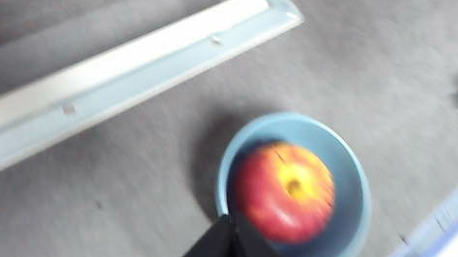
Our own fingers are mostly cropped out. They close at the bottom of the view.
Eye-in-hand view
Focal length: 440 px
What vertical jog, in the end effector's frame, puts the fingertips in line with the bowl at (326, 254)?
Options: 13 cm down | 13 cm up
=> 13 cm down
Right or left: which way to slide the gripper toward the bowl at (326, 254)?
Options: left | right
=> right
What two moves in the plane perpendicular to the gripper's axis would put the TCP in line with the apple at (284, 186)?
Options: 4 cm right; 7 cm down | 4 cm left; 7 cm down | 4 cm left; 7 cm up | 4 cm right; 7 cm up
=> 4 cm right; 7 cm down
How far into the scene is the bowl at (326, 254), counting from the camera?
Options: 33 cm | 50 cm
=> 33 cm
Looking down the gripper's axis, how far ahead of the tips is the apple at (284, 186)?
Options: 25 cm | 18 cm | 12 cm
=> 18 cm
